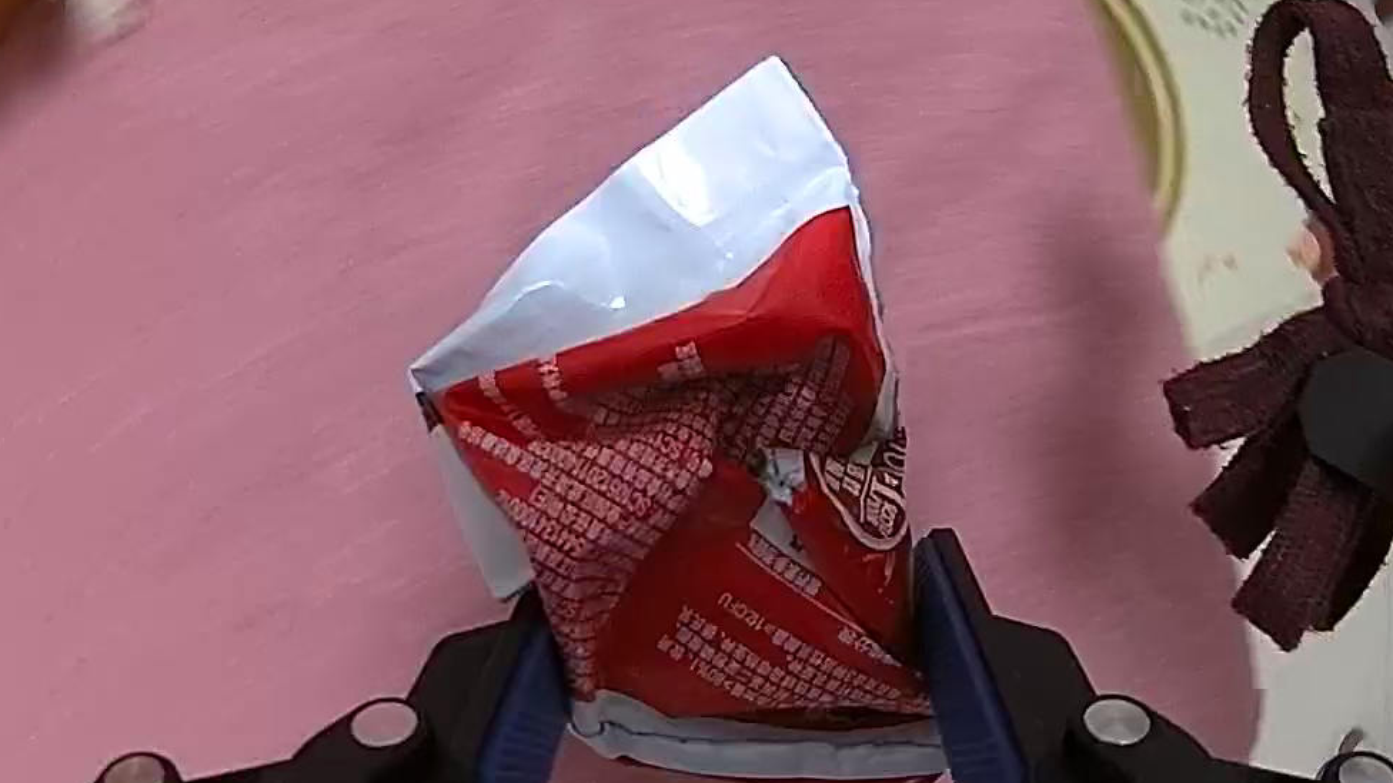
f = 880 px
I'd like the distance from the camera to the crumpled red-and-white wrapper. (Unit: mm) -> about 96 mm
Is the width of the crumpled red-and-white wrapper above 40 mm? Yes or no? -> yes
